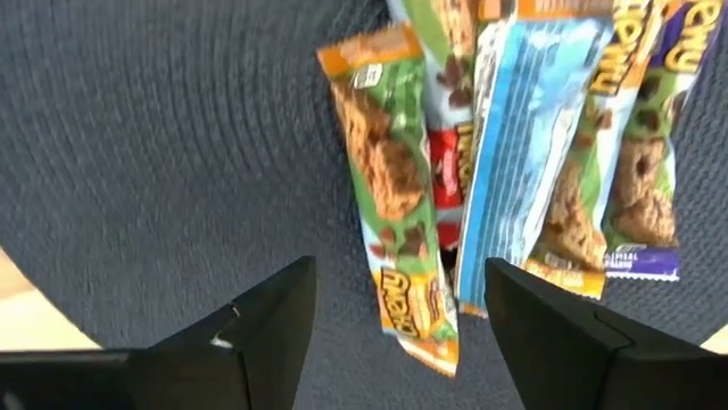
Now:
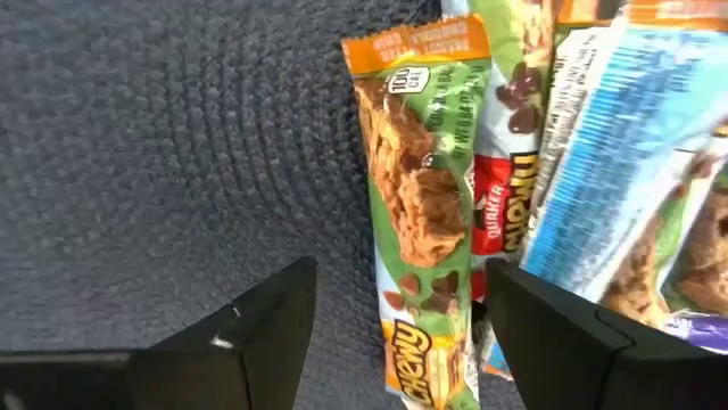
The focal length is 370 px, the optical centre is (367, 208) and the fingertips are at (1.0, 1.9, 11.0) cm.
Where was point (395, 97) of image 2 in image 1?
[359, 90]
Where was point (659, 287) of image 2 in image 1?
[597, 225]
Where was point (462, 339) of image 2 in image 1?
[435, 278]
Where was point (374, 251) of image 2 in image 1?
[358, 213]
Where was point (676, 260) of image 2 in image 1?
[607, 200]
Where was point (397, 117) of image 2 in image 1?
[362, 105]
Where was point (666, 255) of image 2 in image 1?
[590, 195]
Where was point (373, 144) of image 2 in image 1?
[347, 128]
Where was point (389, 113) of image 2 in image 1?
[356, 103]
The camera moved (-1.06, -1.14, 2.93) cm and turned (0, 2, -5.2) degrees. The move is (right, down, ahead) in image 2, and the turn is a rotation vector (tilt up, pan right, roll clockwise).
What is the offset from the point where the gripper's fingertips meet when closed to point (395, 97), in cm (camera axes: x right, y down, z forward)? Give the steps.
In image 1: (359, 90)
Lens distortion: small
Without the rotation = (359, 90) rotated by (0, -2, 5.2) degrees = (357, 89)
Parallax in x = 357 − 395 = -38 px
Pixels from centre = 357 − 367 = -10 px
Depth = (focal length × move right − pixels from centre × move ahead) ÷ parallax = (370 × (-1.06) − (-10) × 2.93) ÷ (-38) = (-392.2 − (-29.3)) ÷ (-38) = -362.9 ÷ (-38) = 9.5 cm
Right of the camera = (x − centre x) × depth ÷ focal length = (395 − 367) × 9.5 ÷ 370 = 0.7 cm
Down from the camera = (y − centre y) × depth ÷ focal length = (97 − 208) × 9.5 ÷ 370 = -2.9 cm
Offset = (right, down, depth) − fingertips = (0.7, -2.9, 9.5) − (1.0, 1.9, 11.0) = (-0.3, -4.8, -1.5) cm
Would closing now pinch that exact spot? no
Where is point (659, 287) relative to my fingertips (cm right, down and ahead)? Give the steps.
In image 1: (597, 225)
Lens distortion: small
Without the rotation = (597, 225) rotated by (0, -2, 5.2) degrees = (577, 244)
Parallax in x = 577 − 659 = -82 px
Pixels from centre = 577 − 367 = 210 px
Depth = (focal length × move right − pixels from centre × move ahead) ÷ parallax = (370 × (-1.06) − 210 × 2.93) ÷ (-82) = (-392.2 − 615.3) ÷ (-82) = -1007.5 ÷ (-82) = 12.3 cm
Right of the camera ≈ 9.9 cm
Down from the camera ≈ 2.7 cm
Offset = (right, down, depth) − fingertips = (9.9, 2.7, 12.3) − (1.0, 1.9, 11.0) = (8.9, 0.8, 1.3) cm
Would closing now pinch that exact spot? no
